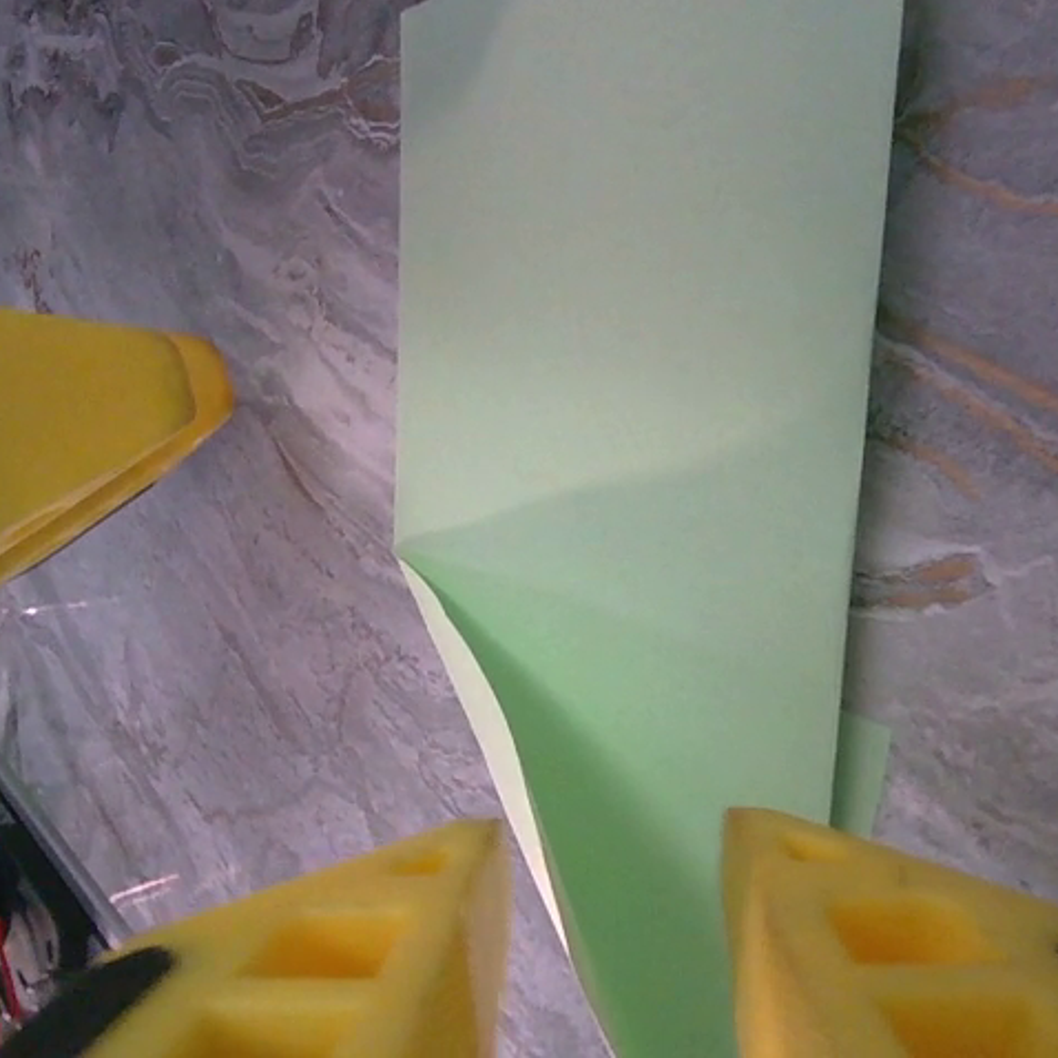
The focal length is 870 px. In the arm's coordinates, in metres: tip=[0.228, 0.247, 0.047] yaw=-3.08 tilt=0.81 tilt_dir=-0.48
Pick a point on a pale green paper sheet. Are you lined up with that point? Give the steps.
Pale green paper sheet: pixel (645, 173)
Spot straight below the gripper: (767, 779)
Error right in the picture ≈ -0.018 m
Error up in the picture ≈ 0.083 m
Picture right, in the arm's axes = (cos(yaw), sin(yaw)) = (cos(-3.08), sin(-3.08)) = (-0.998, -0.062)
Picture up, in the arm's axes = (-sin(yaw), cos(yaw)) = (0.062, -0.998)
Move = error right * picture right + error up * picture up = -0.018 * (-0.998, -0.062) + 0.083 * (0.062, -0.998) = (0.023, -0.082) m
New position = tip + move = (0.228, 0.247) + (0.023, -0.082) = (0.251, 0.165) m
Distance to move = sqrt(0.023^2 + (-0.082)^2) = 0.085 m
Lined up (within 0.02 m)? 0.085 >= 0.02, so no
